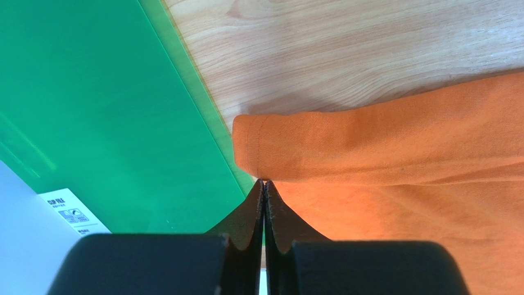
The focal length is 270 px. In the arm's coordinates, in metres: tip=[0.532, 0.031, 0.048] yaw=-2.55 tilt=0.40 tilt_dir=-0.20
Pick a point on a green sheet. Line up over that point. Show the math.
Green sheet: pixel (106, 136)
Where the gripper would land: (277, 155)
Error right in the picture ~ -0.137 m
Error up in the picture ~ -0.008 m, after correcting for the viewing angle (in raw pixels, the point is above the landing spot)
Picture right, in the arm's axes = (cos(yaw), sin(yaw)) = (cos(-2.55), sin(-2.55)) = (-0.830, -0.558)
Picture up, in the arm's axes = (-sin(yaw), cos(yaw)) = (0.558, -0.830)
Move = error right * picture right + error up * picture up = -0.137 * (-0.830, -0.558) + (-0.008) * (0.558, -0.830) = (0.109, 0.083) m
Target = tip + move = (0.532, 0.031) + (0.109, 0.083) = (0.641, 0.114) m
Distance to move = sqrt(0.109**2 + 0.083**2) = 0.137 m
Lined up before moving (within 0.02 m)? 0.137 >= 0.02, so no
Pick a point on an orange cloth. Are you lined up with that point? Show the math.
Orange cloth: pixel (399, 169)
Where the gripper would land: (277, 155)
Error right in the picture ~ 0.069 m
Error up in the picture ~ 0.014 m, after correcting for the viewing angle (in raw pixels, the point is below the landing spot)
Picture right, in the arm's axes = (cos(yaw), sin(yaw)) = (cos(-2.55), sin(-2.55)) = (-0.830, -0.558)
Picture up, in the arm's axes = (-sin(yaw), cos(yaw)) = (0.558, -0.830)
Move = error right * picture right + error up * picture up = 0.069 * (-0.830, -0.558) + 0.014 * (0.558, -0.830) = (-0.049, -0.050) m
Target = tip + move = (0.532, 0.031) + (-0.049, -0.050) = (0.483, -0.019) m
Distance to move = sqrt((-0.049)**2 + (-0.050)**2) = 0.070 m
Lined up (within 0.02 m)? 0.070 >= 0.02, so no
